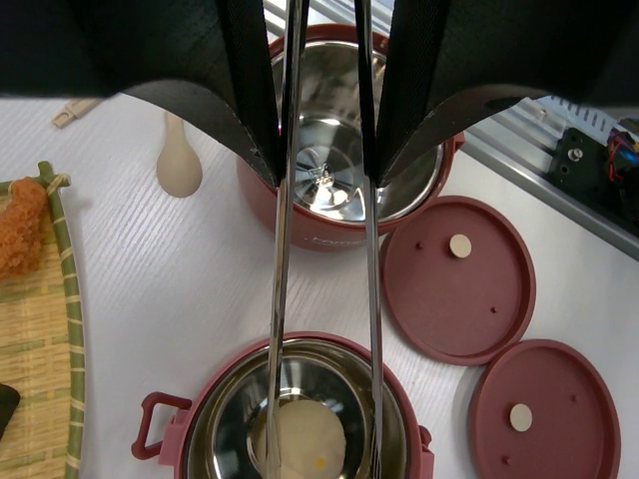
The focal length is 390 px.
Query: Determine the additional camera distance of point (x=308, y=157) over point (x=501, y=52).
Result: 10.8 in.
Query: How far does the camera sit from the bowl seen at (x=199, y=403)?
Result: 8.6 in.
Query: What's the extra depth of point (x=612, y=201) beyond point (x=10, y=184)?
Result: 5.1 in.
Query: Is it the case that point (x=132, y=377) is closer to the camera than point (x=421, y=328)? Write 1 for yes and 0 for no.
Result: 1
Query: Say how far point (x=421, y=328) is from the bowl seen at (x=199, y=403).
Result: 7.3 in.
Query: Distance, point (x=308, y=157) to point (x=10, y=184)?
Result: 8.3 in.
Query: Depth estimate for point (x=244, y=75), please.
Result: 3.1 in.
